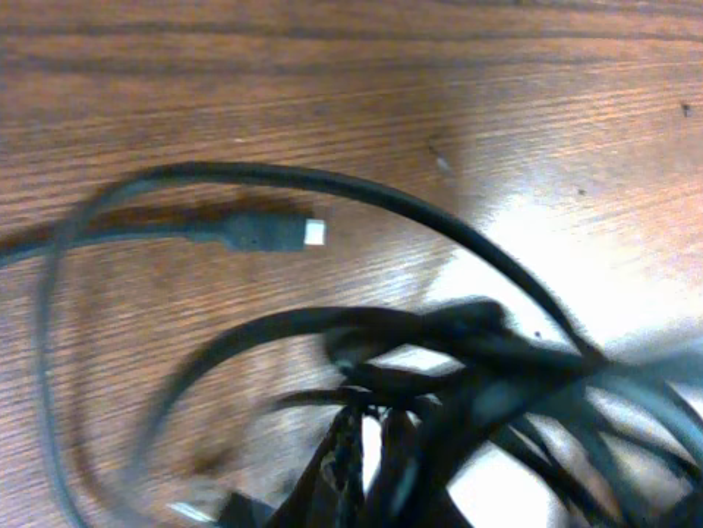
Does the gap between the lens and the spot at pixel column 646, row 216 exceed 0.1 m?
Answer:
yes
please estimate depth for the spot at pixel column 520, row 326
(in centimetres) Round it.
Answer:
roughly 21 cm
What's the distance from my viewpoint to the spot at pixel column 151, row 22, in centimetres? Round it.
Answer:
roughly 12 cm
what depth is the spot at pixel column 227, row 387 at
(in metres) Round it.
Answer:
roughly 0.16 m
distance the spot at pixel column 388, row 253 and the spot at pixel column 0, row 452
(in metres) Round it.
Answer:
roughly 0.13 m
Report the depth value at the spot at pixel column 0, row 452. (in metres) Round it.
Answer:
roughly 0.14 m
